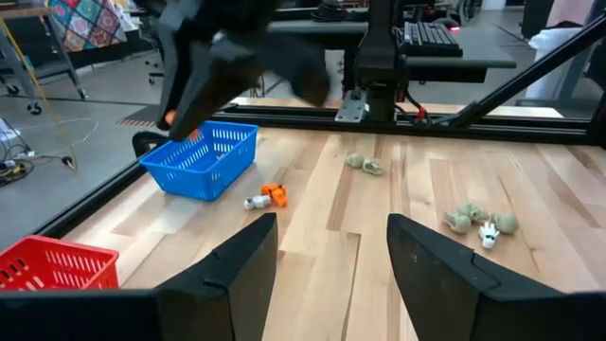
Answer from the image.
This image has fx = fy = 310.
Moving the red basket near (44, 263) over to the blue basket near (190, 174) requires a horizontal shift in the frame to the right.
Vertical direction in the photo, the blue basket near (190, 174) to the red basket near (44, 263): down.
